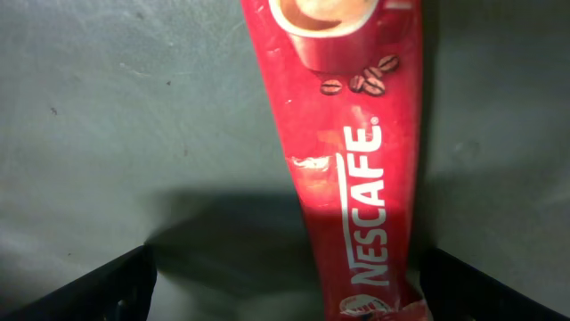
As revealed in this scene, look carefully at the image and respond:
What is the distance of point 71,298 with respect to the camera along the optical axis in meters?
0.06

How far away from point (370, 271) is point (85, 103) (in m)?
0.09

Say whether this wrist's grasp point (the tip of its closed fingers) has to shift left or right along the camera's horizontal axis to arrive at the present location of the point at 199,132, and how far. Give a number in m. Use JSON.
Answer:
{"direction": "left", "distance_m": 0.021}

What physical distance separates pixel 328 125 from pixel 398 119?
1.5 centimetres

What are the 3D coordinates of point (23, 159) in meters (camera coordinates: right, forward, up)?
(-0.073, 0.079, 0.001)

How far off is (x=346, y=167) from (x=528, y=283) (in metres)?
0.08

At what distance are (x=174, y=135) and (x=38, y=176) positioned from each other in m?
0.04

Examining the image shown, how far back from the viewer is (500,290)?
0.07 meters

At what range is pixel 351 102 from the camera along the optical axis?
0.199 ft

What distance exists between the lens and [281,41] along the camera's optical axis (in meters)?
0.06

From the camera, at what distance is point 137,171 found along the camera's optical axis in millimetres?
79

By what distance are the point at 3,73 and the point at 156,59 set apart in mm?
38

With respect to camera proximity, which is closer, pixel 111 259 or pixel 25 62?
pixel 25 62

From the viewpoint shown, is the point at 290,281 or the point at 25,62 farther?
the point at 290,281

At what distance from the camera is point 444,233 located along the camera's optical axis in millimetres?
86

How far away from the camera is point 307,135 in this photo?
0.215 ft

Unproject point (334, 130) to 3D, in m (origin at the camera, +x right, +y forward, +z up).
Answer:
(0.010, 0.064, 0.007)

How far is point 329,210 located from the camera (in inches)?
2.97

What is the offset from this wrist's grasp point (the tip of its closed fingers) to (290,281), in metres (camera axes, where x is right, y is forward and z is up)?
(0.002, 0.003, -0.007)

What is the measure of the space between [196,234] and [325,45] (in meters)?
0.07

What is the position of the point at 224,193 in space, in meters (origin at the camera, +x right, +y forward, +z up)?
(-0.017, 0.081, -0.009)

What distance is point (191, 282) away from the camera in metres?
0.10

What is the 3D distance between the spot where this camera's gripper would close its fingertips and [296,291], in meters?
0.01

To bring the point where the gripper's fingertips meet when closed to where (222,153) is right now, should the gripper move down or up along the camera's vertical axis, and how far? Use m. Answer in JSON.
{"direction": "up", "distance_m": 0.036}
